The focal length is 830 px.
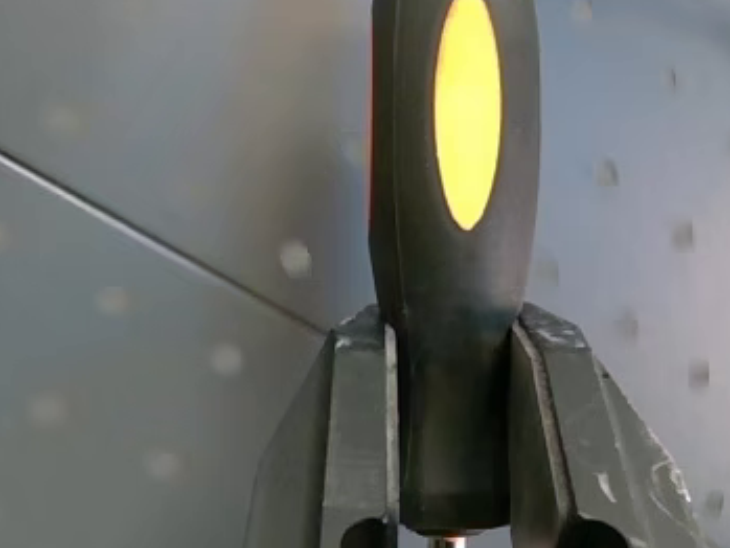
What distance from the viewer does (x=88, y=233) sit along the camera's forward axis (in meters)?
0.15

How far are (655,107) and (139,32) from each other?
4.18 inches

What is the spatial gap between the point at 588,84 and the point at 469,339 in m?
0.08

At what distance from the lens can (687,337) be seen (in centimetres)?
18.9

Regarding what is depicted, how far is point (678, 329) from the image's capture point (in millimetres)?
187

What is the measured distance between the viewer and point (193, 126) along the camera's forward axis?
0.15m

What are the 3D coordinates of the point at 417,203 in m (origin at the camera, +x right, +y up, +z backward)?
(0.007, 0.010, -0.112)

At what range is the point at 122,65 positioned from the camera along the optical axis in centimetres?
14.9

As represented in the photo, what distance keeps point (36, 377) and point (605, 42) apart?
5.13 inches

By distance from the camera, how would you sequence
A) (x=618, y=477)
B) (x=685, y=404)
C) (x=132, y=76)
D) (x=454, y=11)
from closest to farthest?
1. (x=618, y=477)
2. (x=454, y=11)
3. (x=132, y=76)
4. (x=685, y=404)

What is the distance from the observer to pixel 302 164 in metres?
0.16

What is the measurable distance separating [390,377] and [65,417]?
82 millimetres

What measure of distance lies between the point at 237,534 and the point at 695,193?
123mm

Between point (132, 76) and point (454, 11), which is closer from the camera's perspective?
point (454, 11)

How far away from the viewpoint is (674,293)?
7.30 inches

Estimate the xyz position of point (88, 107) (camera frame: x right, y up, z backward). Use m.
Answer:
(-0.049, 0.030, -0.149)

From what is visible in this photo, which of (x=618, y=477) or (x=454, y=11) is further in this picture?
(x=454, y=11)

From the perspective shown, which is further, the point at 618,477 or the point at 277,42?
the point at 277,42

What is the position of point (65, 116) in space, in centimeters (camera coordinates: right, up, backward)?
(-5.3, 2.8, -14.8)

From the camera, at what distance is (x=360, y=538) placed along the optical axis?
8.0 cm

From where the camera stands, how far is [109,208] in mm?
153

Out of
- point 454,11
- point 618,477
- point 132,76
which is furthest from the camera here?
point 132,76

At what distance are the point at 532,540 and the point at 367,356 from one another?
30 mm
